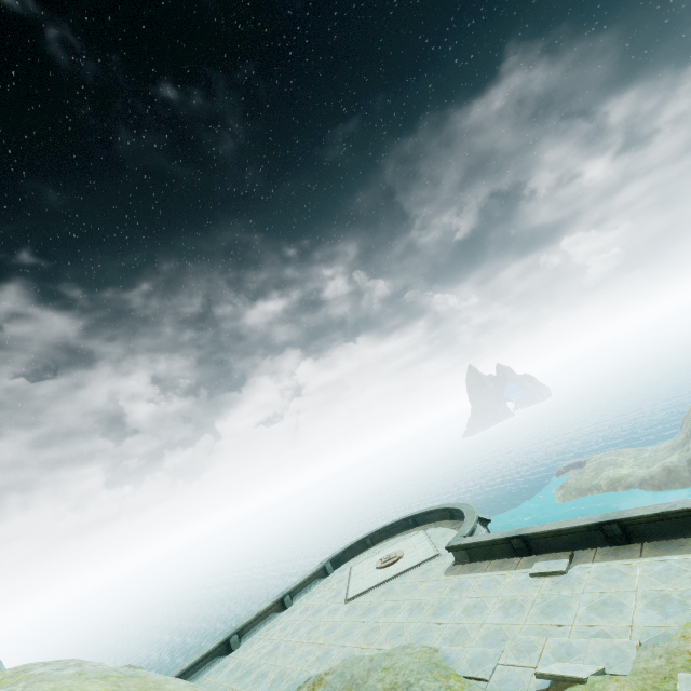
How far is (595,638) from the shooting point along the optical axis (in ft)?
28.7

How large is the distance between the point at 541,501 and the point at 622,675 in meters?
50.8

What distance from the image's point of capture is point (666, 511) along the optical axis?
11.3m

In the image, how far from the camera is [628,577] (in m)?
10.5

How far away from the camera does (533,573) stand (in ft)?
42.0

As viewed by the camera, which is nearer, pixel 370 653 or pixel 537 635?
pixel 537 635

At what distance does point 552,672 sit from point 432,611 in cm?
687

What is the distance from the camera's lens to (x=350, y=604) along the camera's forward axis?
1812cm

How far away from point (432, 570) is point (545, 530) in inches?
253

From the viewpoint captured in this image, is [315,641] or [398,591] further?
[398,591]

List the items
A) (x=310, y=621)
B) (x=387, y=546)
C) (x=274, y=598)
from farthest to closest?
(x=387, y=546) → (x=274, y=598) → (x=310, y=621)

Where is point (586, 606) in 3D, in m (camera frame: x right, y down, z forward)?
(7.10, 7.67, 10.16)

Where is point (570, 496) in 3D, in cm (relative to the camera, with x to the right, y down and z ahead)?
(3013, 2016, 4625)

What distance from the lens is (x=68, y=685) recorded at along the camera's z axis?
12258mm

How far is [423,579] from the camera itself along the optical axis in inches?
667

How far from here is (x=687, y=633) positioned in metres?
7.33

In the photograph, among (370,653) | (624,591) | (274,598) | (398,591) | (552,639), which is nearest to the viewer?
(552,639)

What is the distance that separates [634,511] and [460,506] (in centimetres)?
1164

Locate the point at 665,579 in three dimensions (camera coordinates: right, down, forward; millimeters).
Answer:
(9041, 6602, 9758)

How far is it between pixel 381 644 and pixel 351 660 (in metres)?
1.47

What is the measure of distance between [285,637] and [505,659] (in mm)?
12974

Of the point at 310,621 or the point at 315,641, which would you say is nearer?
the point at 315,641

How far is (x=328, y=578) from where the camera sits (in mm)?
24031
